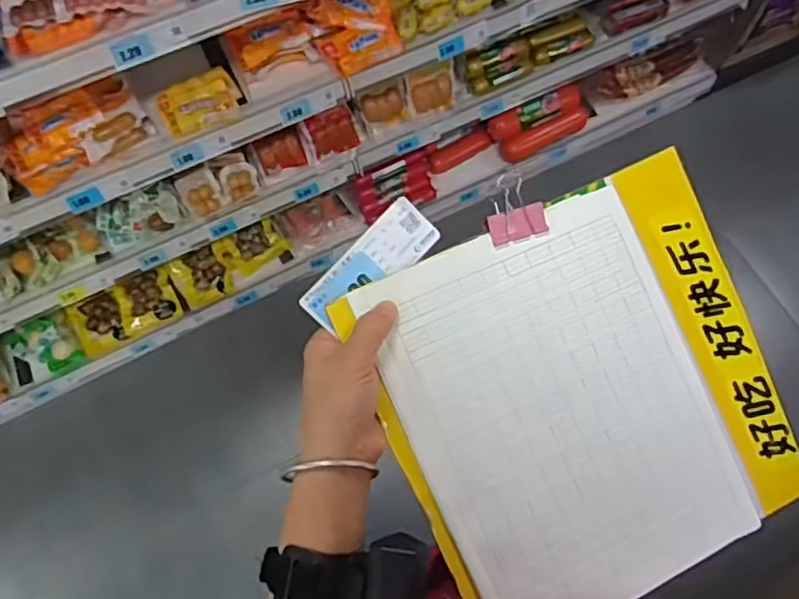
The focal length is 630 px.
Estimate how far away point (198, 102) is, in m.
1.032
